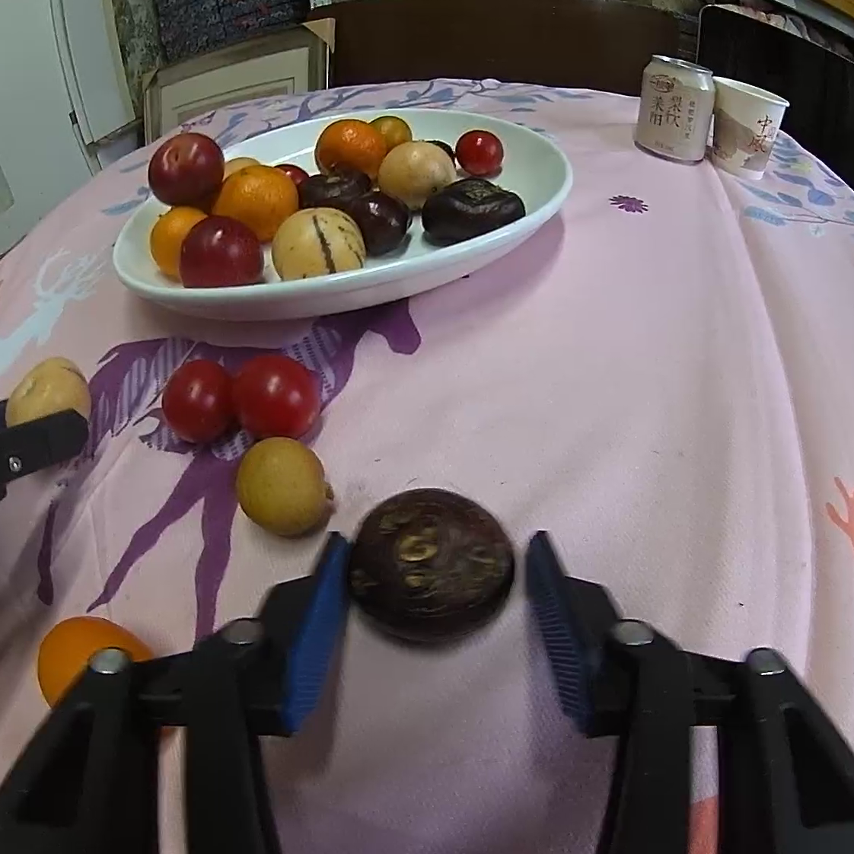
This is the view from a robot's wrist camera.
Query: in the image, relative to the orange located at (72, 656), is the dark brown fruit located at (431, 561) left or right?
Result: right
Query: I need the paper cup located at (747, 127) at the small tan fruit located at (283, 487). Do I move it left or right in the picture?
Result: left
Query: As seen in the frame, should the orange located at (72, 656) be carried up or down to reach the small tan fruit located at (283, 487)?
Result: up
